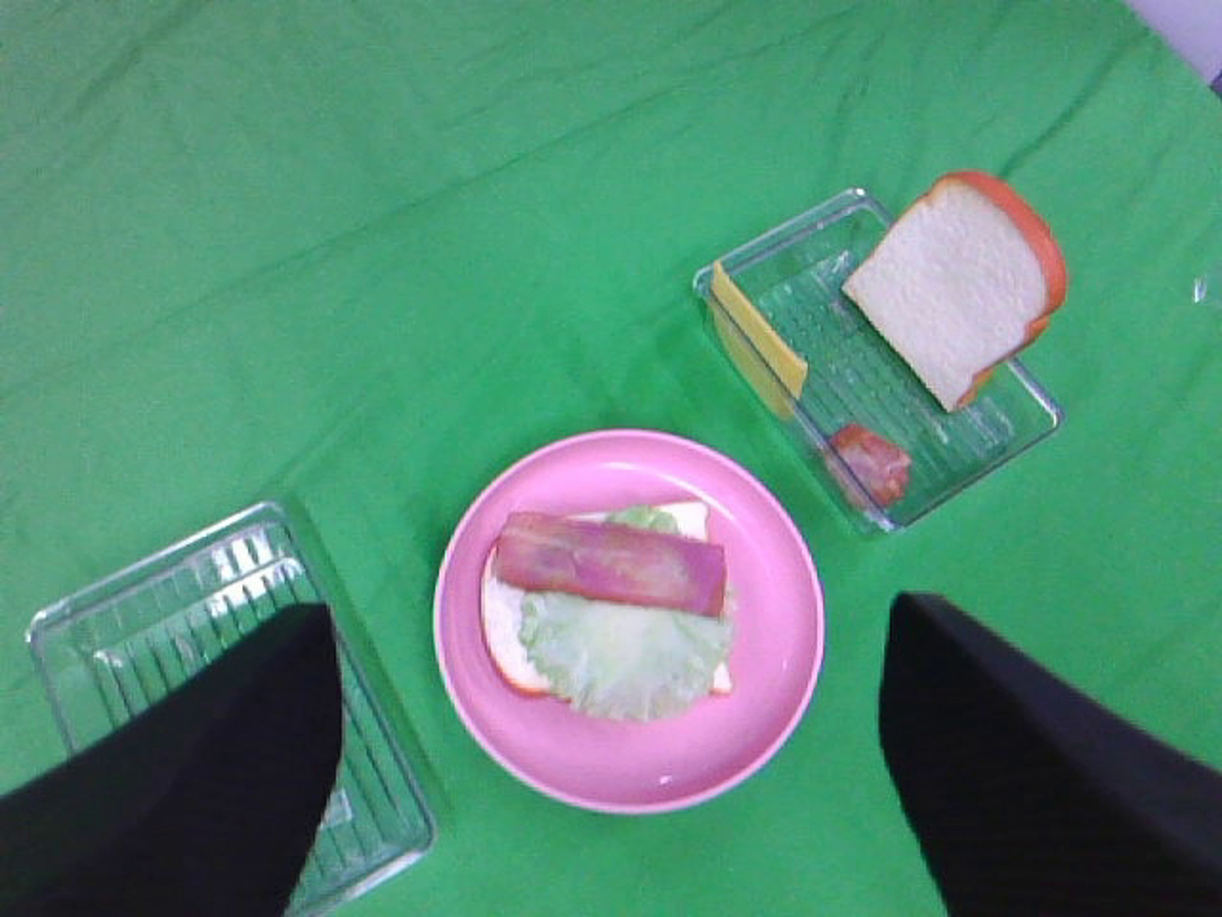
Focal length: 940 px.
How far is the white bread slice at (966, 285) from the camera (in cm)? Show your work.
Physical size ≈ 10.2 cm
Edge pixels: (900, 218), (1024, 345)
Size in the image = √((1024 - 900)² + (345 - 218)²) = 177 px
Distance = focal length × physical size / size in the image = 940 × 10.2 / 177 = 54.2 cm
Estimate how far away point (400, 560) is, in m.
0.54
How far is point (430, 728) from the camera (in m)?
0.51
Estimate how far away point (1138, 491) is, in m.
0.59
